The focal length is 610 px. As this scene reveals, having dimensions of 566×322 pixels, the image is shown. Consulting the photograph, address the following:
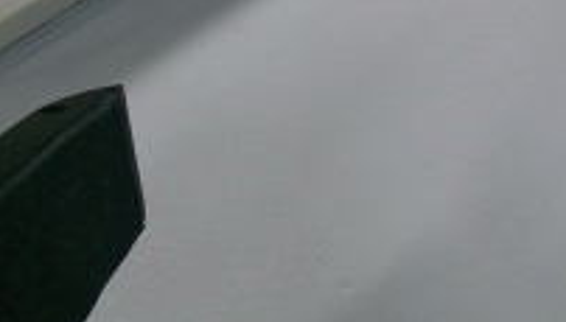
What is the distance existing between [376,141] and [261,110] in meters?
0.038

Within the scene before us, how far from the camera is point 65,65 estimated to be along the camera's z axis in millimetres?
218

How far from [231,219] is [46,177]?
0.098m

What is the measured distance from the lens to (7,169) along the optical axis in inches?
3.04

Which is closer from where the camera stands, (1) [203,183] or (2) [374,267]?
(2) [374,267]

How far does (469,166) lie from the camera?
17.1 cm

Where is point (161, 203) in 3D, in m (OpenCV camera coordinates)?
(-0.034, 0.012, 0.183)

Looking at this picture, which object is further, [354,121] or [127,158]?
[354,121]

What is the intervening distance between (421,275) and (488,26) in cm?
9.2

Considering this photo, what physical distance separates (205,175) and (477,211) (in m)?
0.080

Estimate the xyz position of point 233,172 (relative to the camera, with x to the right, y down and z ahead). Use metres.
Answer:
(-0.014, 0.003, 0.184)

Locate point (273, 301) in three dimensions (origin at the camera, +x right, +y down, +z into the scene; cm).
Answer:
(-0.2, 3.6, 16.1)

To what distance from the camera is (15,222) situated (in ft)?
0.244

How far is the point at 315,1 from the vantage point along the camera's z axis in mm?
217

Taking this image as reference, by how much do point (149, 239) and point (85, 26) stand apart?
0.092 meters

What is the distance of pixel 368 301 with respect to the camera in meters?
0.156

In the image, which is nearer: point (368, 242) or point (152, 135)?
point (368, 242)

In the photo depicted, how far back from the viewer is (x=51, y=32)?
0.228m

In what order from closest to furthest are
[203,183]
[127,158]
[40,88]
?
[127,158], [203,183], [40,88]

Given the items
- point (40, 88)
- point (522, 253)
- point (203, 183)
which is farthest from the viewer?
point (40, 88)

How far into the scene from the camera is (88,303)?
87 mm

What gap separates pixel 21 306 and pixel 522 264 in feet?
0.399

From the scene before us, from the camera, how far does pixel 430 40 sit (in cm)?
19.8
